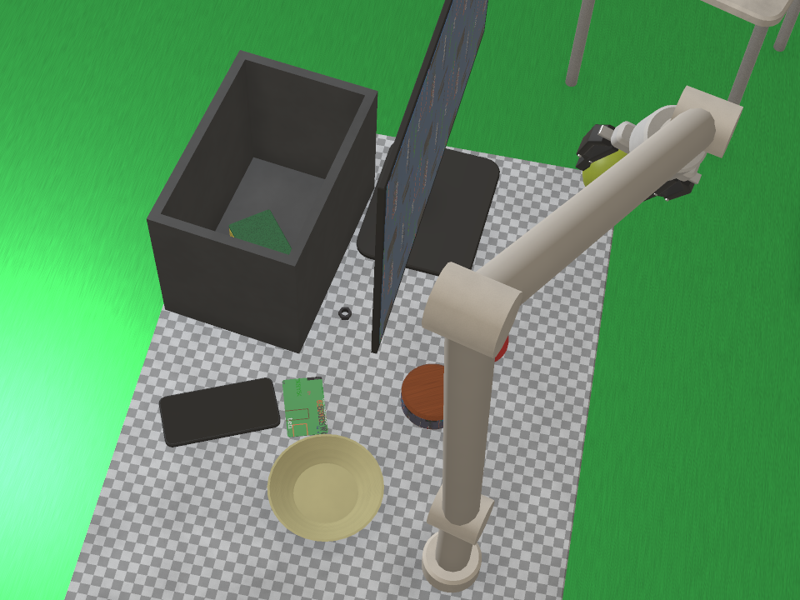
Question: Tell me how much more distant the card located at (x=304, y=407) is than the surface at (x=541, y=266).
Answer: 0.73 m

Question: Tell me how much more distant the surface at (x=795, y=336) is than the monitor located at (x=417, y=168).
Answer: 1.24 m

Question: Tell me how much more distant the surface at (x=303, y=45) is than the phone located at (x=219, y=412).
Answer: 1.52 m

Question: Tell me how much more distant the surface at (x=782, y=27) is than the surface at (x=75, y=501).
Answer: 0.62 m

Question: What distance is the can located at (x=424, y=396) from the camera at?
Answer: 1.83 m

Question: Does the camera see the surface at (x=169, y=162) at a greater distance than the surface at (x=225, y=136)?
Answer: yes

Question: Please determine how far apart the card located at (x=304, y=407) and the can located at (x=424, y=396) are.
Answer: 0.16 m

Question: Measure the straight-line distance from the monitor located at (x=417, y=168) to the phone located at (x=219, y=412).
Answer: 0.42 m

